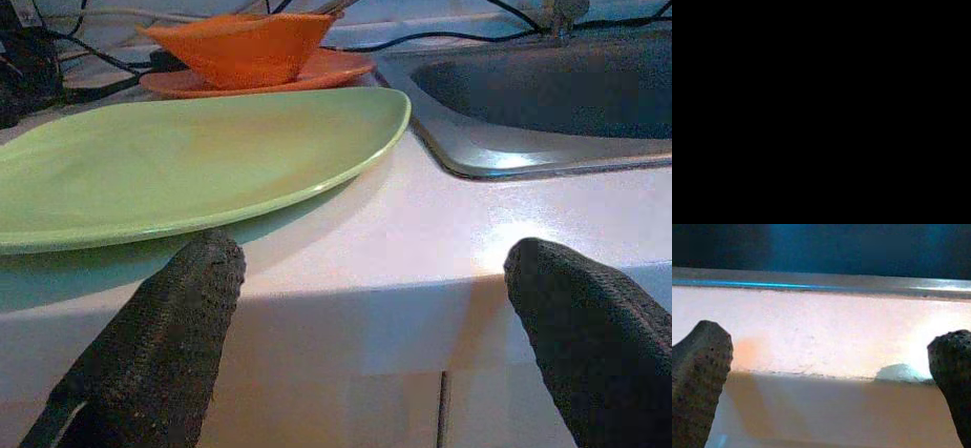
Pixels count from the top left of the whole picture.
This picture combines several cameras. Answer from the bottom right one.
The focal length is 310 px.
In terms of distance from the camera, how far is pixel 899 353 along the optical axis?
126mm

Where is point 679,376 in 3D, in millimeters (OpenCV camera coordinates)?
(-32, 9, 69)

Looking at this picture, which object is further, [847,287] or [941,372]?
[847,287]

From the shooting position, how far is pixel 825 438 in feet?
0.428

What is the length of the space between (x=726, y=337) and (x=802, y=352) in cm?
3.6

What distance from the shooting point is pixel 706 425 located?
3.20 inches

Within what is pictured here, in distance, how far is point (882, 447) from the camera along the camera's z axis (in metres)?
0.129

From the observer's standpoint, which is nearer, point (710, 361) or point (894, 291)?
point (710, 361)

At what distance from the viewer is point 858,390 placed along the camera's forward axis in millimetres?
115

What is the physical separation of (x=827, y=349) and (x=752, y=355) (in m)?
0.030

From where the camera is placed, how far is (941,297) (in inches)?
6.52

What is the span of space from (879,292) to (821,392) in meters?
0.074

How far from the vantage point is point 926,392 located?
111 mm

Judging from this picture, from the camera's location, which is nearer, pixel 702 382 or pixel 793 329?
pixel 702 382

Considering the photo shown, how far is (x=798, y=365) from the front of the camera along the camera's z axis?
0.119m

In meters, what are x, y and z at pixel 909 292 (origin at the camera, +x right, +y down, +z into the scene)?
(0.047, -0.024, 0.166)

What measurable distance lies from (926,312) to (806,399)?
0.077m

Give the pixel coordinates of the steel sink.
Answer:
(828, 231)
